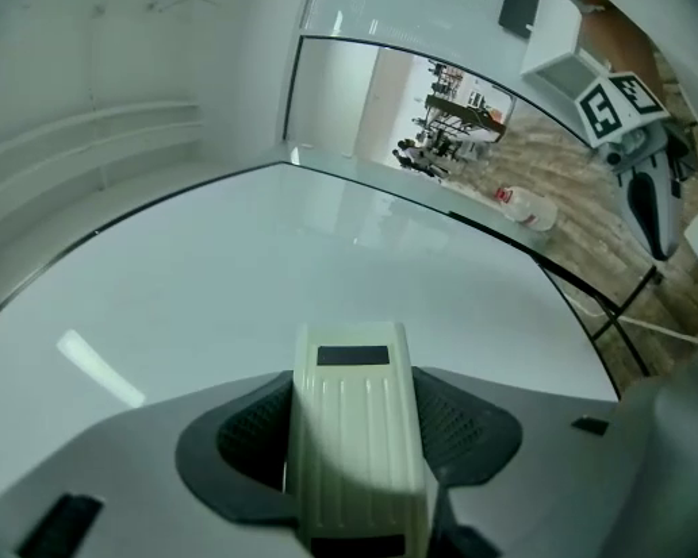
Say which is more distant from the camera: the spot at column 505, row 364 or the spot at column 411, row 380. Answer in a sentence.
Answer:
I think the spot at column 505, row 364.
Give the range difference of the spot at column 283, row 110 relative to the eraser at column 357, row 434. Use millimetres. Tell me briefly.
Answer:
by 1290 mm
Judging from the image, how far is the eraser at column 357, row 434 from the spot at column 283, row 110? Use millimetres. Answer in a sentence.
Answer:
I get 2029 mm.
